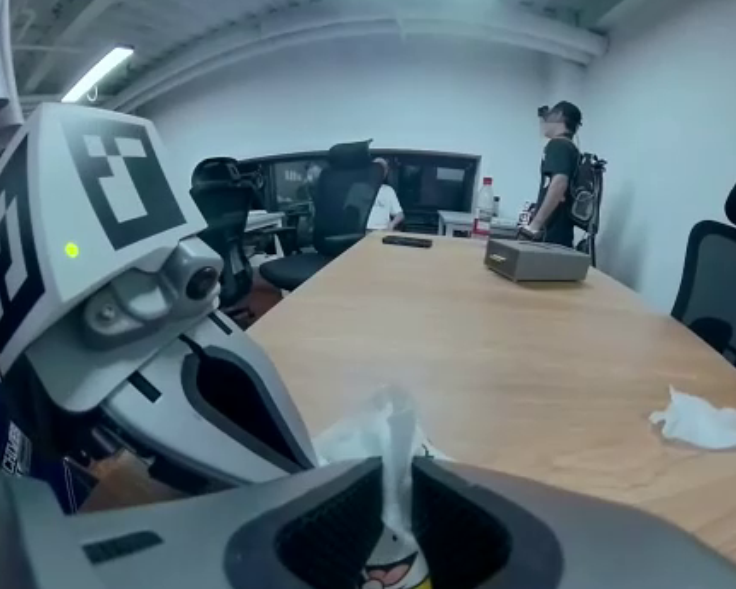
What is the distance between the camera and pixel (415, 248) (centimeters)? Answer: Its depth is about 75.5 centimeters.
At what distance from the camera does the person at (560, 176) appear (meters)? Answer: Close to 1.066 meters.
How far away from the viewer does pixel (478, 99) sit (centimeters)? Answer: 220.1 centimeters.
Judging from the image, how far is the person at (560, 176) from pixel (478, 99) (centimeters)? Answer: It comes to 178.3 centimeters.
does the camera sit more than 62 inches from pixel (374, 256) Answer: Nope.
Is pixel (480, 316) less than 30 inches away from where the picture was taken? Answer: Yep.
